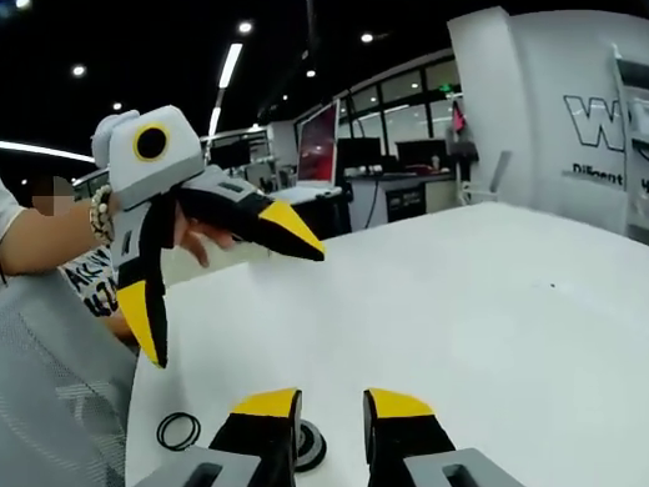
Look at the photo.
Question: Calculate the distance from the spot at (x=317, y=169) to the spot at (x=391, y=269).
Options: 41.8 cm | 26.6 cm | 17.0 cm
Answer: 41.8 cm

Question: Calculate the distance from the spot at (x=511, y=241) to the spot at (x=411, y=295).
Options: 16.5 cm | 34.1 cm | 8.0 cm | 70.4 cm
Answer: 34.1 cm

Question: Calculate the distance from the spot at (x=434, y=74) to the spot at (x=467, y=447).
Options: 391.8 cm | 687.8 cm | 127.2 cm | 223.2 cm
Answer: 391.8 cm

Question: What depth would a depth sensor at the camera report for the spot at (x=511, y=241)?
Options: 25.5 cm | 49.1 cm
Answer: 49.1 cm

Question: Of the two, the spot at (x=508, y=402) and the spot at (x=317, y=169), which one is farther back?
Options: the spot at (x=508, y=402) | the spot at (x=317, y=169)
Answer: the spot at (x=317, y=169)

Question: In this picture, how far from the camera is the spot at (x=434, y=74)?
Options: 566.8 cm | 283.0 cm
Answer: 283.0 cm

Question: Need to know how much deeper the spot at (x=391, y=269) is than the spot at (x=411, y=295).
Options: 9.6 cm | 14.5 cm | 21.9 cm
Answer: 9.6 cm

Question: What's the depth of the spot at (x=467, y=447) in this frame?
Options: 12.7 cm | 1.3 cm | 5.9 cm | 2.8 cm
Answer: 12.7 cm

